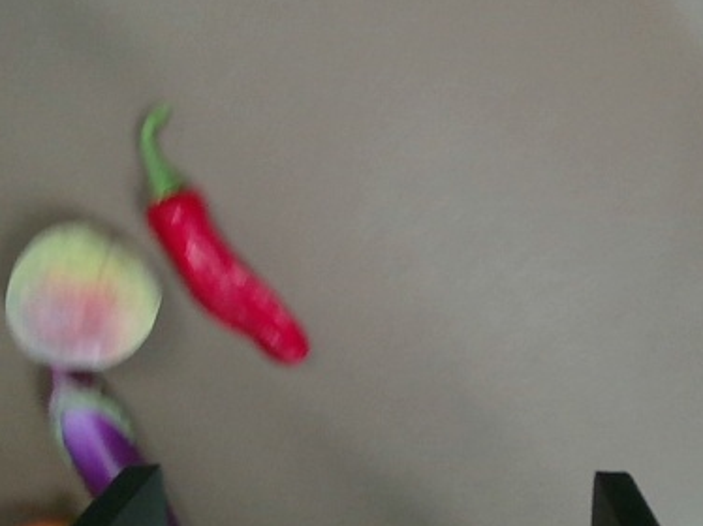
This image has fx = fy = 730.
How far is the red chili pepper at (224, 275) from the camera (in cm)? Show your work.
Physical span ≈ 15.5 cm
Endpoints: (141, 138), (275, 358)
Apparent span = √((275 − 141)² + (358 − 138)²) = 258 px
Depth = focal length × physical span ÷ apparent span = 730 × 15.5 ÷ 258 = 43.9 cm
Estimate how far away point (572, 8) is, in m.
0.47
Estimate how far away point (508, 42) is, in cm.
46.2
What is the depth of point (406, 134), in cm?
46.0
